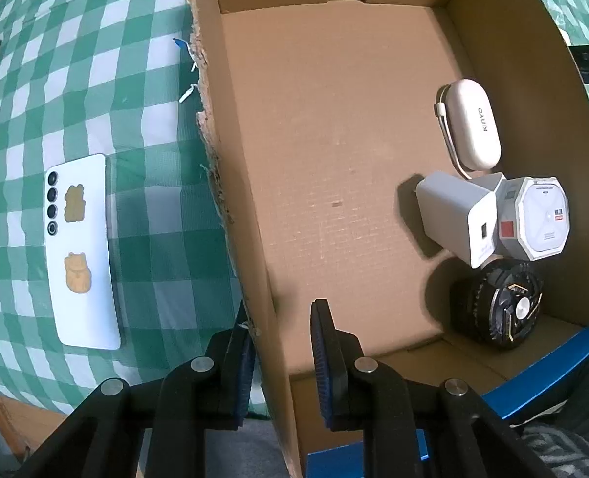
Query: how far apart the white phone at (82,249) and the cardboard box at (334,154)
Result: Around 21.1 cm.
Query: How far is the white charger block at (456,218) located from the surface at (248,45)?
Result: Around 19.4 cm.
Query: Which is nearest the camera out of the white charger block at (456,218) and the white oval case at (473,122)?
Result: The white charger block.
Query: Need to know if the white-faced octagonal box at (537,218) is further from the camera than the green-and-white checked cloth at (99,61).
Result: No.
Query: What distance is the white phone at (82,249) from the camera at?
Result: Around 19.9 cm.
